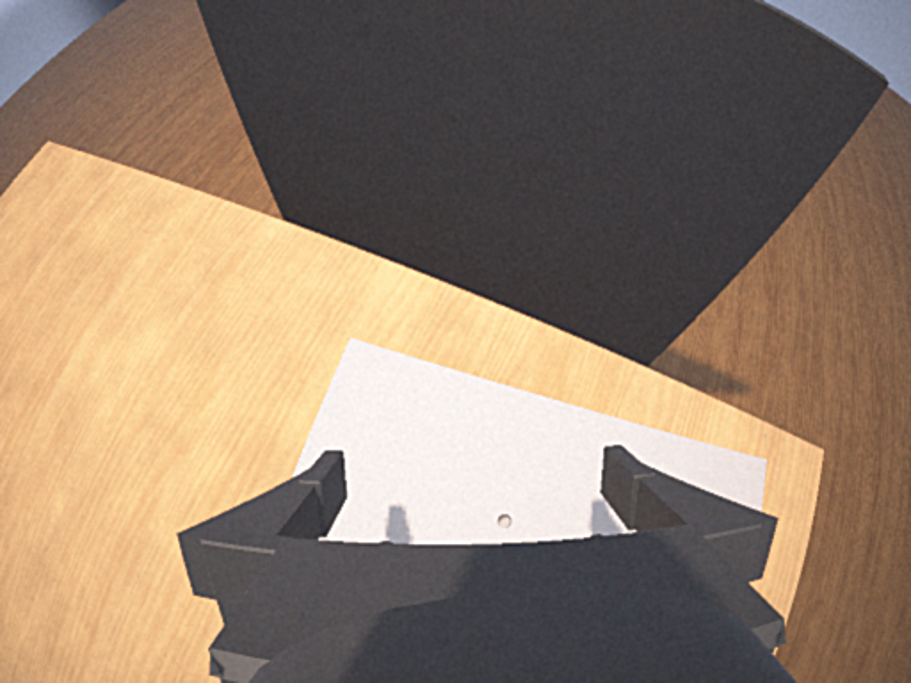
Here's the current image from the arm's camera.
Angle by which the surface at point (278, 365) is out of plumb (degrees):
90
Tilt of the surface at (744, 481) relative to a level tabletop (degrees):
0
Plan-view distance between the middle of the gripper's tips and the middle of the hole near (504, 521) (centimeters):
2
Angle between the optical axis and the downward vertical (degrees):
25
